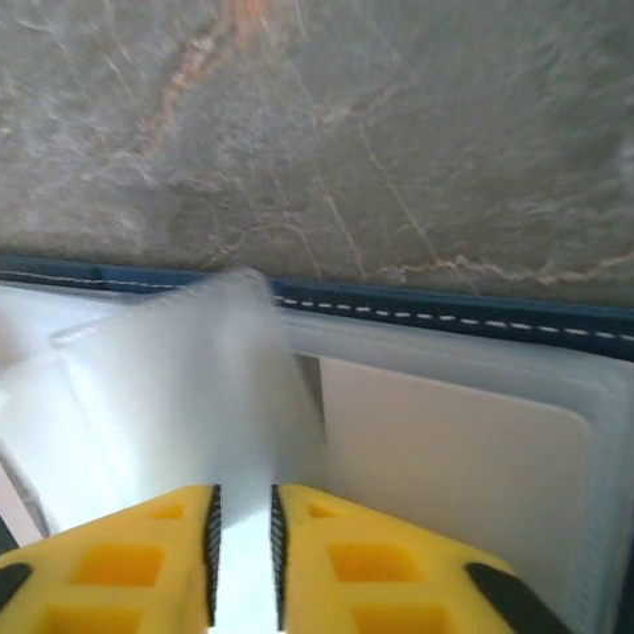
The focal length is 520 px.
The vertical component of the dark blue card holder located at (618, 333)'s offset from the gripper axis, in the wrist image, is 4.4cm up.
To center on the dark blue card holder, the arm must translate right.
The dark blue card holder is at a depth of 6.1cm.
